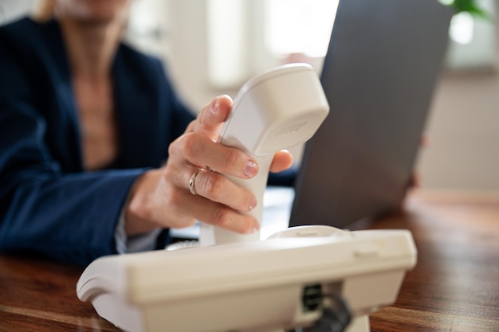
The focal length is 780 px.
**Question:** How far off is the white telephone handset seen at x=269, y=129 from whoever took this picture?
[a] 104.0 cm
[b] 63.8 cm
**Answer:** b

